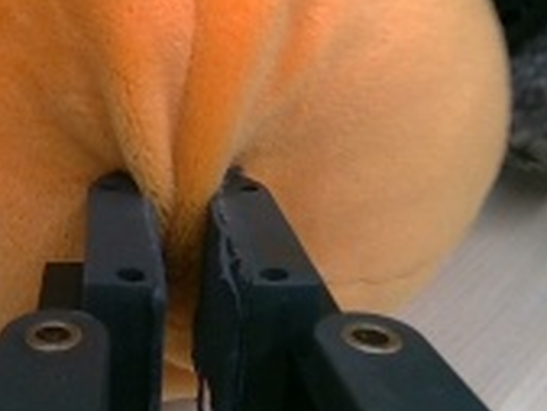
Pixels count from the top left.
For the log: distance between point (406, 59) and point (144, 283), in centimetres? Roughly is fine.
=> 5
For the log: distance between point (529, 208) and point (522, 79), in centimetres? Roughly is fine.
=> 6
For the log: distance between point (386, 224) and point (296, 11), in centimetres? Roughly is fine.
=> 4
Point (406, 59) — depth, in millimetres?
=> 99
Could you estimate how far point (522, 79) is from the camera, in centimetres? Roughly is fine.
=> 21
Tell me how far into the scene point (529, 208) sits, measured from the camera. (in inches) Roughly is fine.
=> 10
